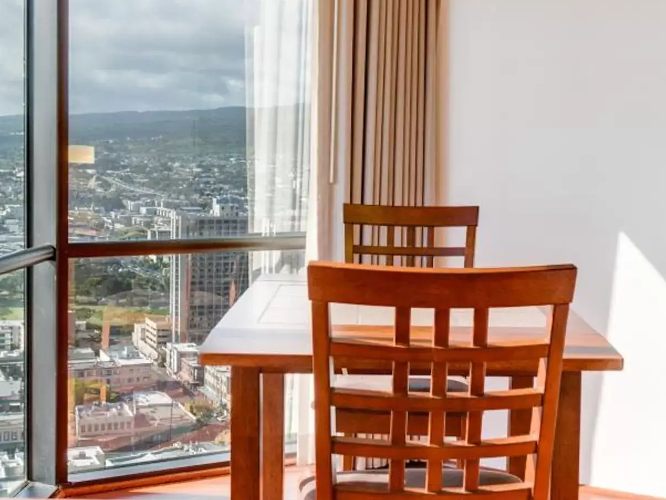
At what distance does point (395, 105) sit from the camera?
381cm

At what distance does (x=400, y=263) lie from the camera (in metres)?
3.82

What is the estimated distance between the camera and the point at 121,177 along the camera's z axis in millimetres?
3644

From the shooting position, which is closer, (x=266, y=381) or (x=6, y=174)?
(x=266, y=381)

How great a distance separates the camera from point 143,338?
148 inches

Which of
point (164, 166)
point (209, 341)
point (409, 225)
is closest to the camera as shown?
point (209, 341)

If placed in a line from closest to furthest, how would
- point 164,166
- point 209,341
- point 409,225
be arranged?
1. point 209,341
2. point 409,225
3. point 164,166

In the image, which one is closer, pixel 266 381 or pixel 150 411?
pixel 266 381

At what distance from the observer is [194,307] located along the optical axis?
3799mm

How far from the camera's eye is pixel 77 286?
3.61 meters

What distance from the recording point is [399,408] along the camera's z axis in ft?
5.69

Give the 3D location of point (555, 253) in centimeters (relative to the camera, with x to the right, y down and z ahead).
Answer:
(86, 1, 371)

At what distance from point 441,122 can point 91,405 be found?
1.72 metres

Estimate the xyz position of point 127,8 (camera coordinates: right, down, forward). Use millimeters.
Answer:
(-736, -875, 3604)

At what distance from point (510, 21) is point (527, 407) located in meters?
2.36

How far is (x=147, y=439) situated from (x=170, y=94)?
1293 millimetres

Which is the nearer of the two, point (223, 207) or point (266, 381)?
point (266, 381)

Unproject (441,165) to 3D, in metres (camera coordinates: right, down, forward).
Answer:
(0.44, -0.34, 3.96)

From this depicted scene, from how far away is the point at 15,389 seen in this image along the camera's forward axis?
343 centimetres

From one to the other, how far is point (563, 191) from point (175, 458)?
5.88 ft

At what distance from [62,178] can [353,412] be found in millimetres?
1593

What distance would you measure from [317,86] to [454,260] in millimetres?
880

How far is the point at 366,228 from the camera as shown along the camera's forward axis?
12.9 feet
